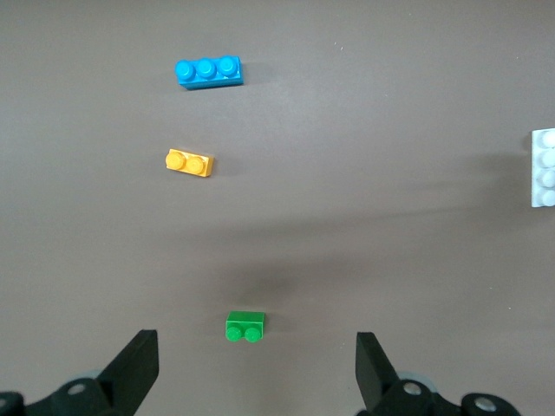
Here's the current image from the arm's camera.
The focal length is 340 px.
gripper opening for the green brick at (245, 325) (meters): 0.061
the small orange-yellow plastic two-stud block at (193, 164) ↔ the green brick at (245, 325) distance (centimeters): 27.9
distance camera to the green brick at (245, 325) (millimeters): 564
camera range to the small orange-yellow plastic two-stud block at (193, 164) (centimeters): 51.2
